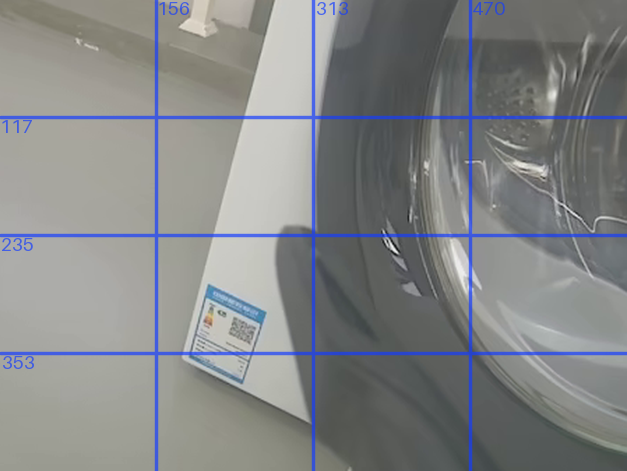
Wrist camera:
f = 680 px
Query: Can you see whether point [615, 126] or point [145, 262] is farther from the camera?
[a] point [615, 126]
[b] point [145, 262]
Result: b
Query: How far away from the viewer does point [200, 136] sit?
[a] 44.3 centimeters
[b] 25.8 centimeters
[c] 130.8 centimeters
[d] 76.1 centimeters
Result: c
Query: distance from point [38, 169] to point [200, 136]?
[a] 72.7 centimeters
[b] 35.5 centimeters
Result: b
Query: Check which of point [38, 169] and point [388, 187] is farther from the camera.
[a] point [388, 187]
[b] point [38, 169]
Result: b
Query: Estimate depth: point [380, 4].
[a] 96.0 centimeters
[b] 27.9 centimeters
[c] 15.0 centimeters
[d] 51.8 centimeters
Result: d
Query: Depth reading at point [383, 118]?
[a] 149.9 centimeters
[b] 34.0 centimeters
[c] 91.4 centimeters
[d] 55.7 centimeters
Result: d
